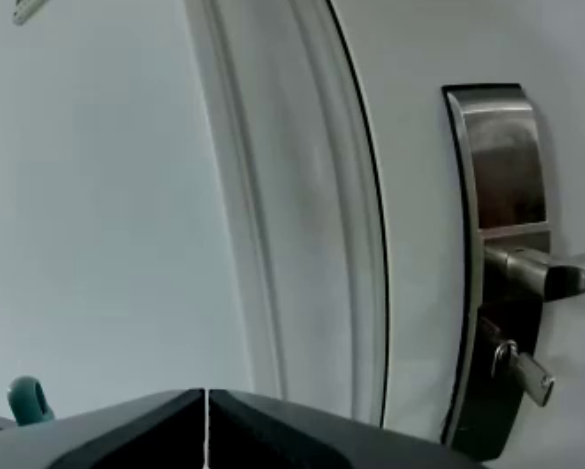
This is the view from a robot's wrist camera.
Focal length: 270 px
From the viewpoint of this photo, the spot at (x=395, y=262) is 8.2 inches away.
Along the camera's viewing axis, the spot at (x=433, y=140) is 7.7 inches out.
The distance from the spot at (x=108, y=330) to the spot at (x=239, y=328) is 6.3 inches.
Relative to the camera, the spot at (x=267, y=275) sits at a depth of 7.6 inches.
